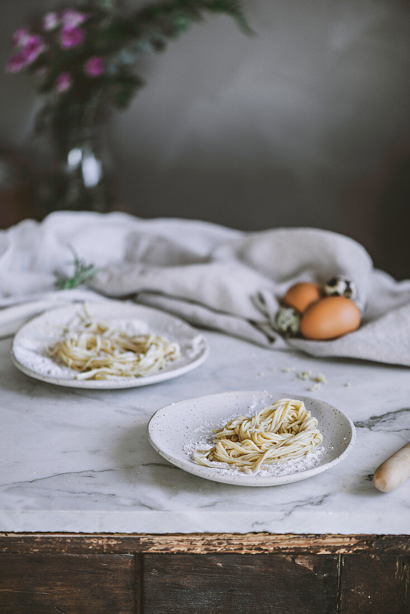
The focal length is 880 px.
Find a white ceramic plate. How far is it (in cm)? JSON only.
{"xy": [227, 405], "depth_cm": 69.8}
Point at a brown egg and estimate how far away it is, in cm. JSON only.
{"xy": [330, 319], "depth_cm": 83.4}
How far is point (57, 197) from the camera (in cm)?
114.9
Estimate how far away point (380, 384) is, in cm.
77.5
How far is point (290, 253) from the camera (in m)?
0.97
